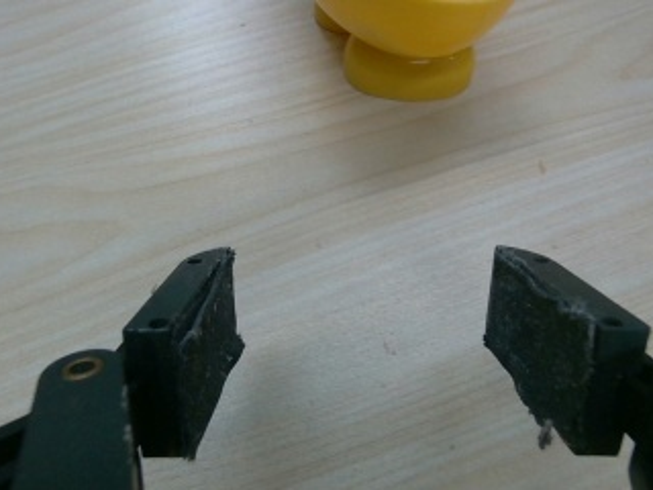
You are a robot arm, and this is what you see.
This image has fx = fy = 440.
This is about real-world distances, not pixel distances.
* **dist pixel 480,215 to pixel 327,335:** 0.065 meters.
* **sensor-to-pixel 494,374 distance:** 0.122 meters.
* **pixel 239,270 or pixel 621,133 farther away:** Pixel 621,133.
